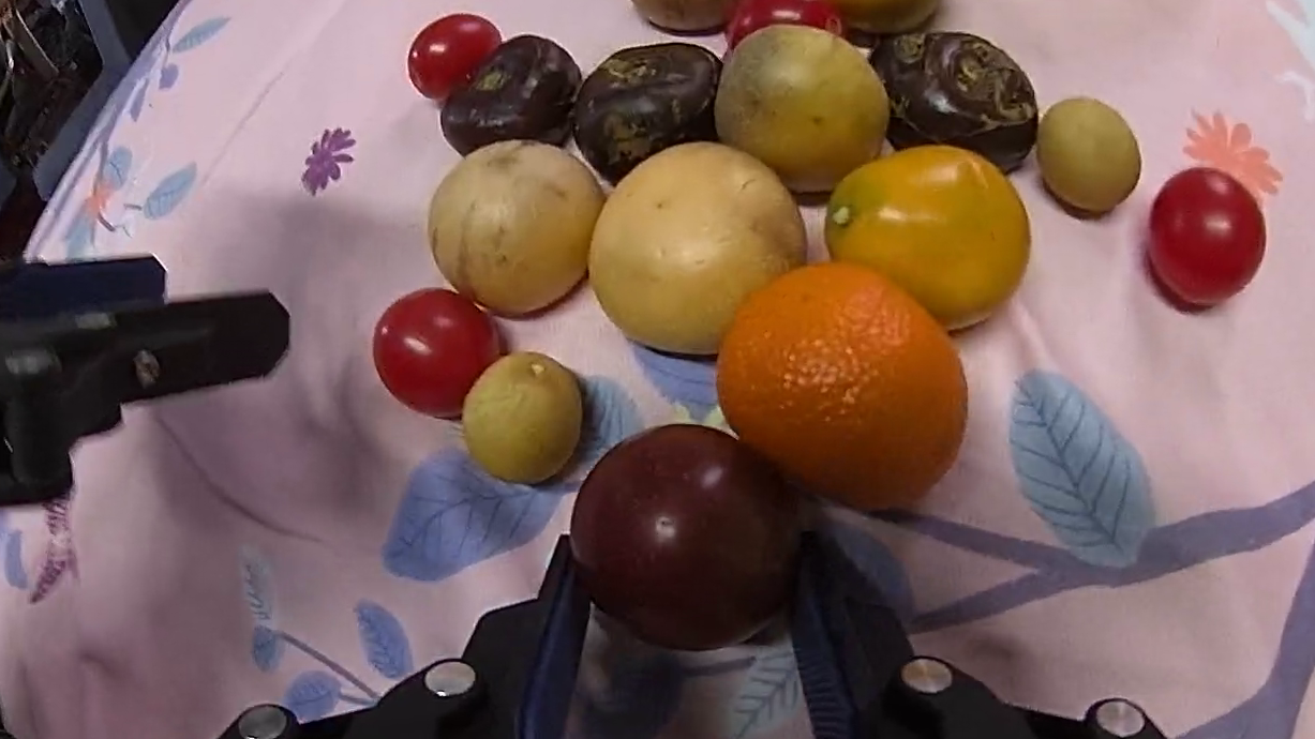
In the picture, does the path from the dark red fruit at [685, 530] to the orange fruit at [839, 380] go down or up? up
Is a gripper opening of 20 mm wide enough to fit around the orange fruit at [839, 380]? Write 1 for yes and 0 for no. 0
Does the dark red fruit at [685, 530] come in narrower than 48 mm? Write 1 for yes and 0 for no. 1
